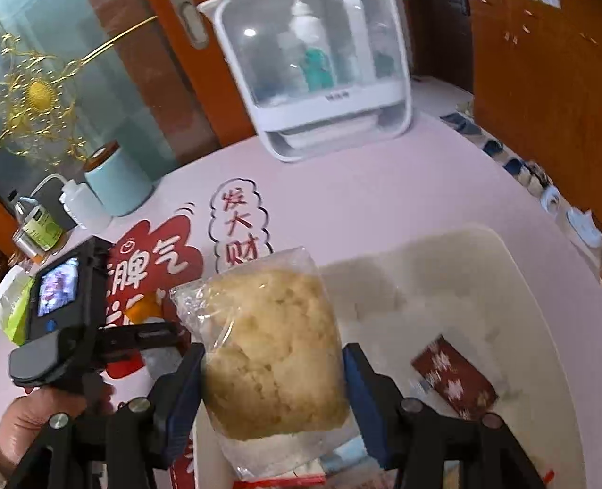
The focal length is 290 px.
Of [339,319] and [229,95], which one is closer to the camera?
[339,319]

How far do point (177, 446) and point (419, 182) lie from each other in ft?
1.31

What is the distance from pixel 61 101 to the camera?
39.3 cm

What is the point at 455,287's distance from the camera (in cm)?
24.7

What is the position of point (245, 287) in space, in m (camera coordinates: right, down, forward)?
(-0.022, 0.017, 0.114)

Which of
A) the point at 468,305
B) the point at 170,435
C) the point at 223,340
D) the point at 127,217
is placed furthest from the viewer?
the point at 127,217

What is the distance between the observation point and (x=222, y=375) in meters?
0.10

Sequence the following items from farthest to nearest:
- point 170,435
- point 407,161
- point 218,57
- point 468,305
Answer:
point 218,57, point 407,161, point 468,305, point 170,435

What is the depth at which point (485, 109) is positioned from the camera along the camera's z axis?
156.2 centimetres

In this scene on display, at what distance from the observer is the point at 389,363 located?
0.23 metres

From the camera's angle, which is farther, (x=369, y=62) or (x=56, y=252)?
(x=56, y=252)

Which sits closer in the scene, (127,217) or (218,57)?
(218,57)

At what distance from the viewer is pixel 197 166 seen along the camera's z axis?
0.55 m

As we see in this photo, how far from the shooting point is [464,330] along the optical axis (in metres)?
0.23

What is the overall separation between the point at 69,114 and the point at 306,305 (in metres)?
0.66

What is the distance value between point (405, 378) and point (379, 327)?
0.189ft

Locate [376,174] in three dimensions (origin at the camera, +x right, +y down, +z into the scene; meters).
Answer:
(0.110, -0.102, 0.404)

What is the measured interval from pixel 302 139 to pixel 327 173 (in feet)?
0.23

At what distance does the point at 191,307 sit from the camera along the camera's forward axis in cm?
11.7

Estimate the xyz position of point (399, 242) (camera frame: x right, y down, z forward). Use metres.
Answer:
(0.112, -0.004, 0.317)

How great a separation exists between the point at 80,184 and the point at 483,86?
7.219 ft

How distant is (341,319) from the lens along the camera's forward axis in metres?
0.26

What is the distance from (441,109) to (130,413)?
252.9 centimetres
